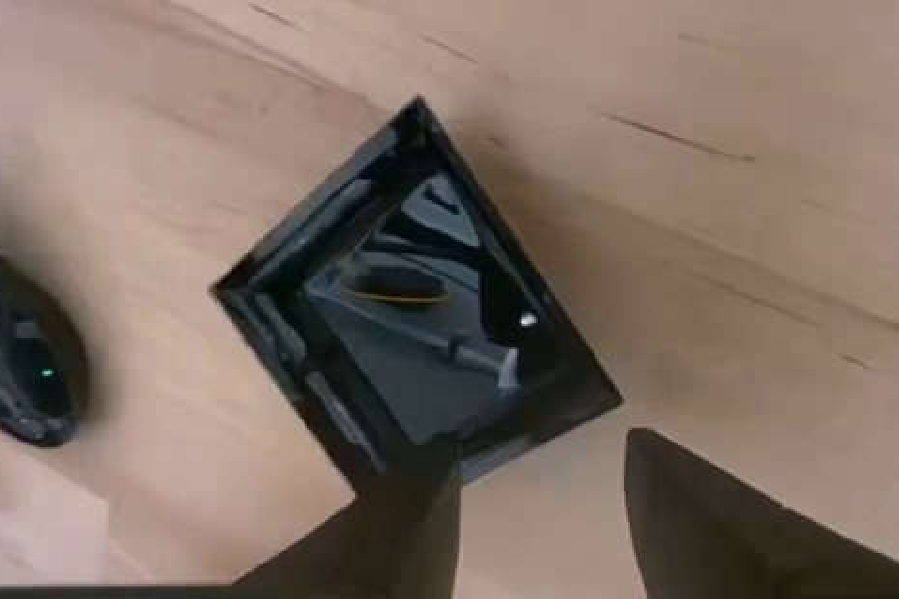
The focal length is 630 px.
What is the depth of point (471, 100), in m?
0.120
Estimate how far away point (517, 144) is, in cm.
12.0
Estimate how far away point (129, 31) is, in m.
0.141
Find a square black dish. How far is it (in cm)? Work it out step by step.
Location: (392, 308)
Opposite edges: (315, 192), (496, 463)
Size in the image = √((496 − 315)² + (463 − 192)²) = 326 px
Real size ≈ 6.4 cm
Depth = focal length × real size ÷ size in the image = 630 × 6.4 ÷ 326 = 12.4 cm
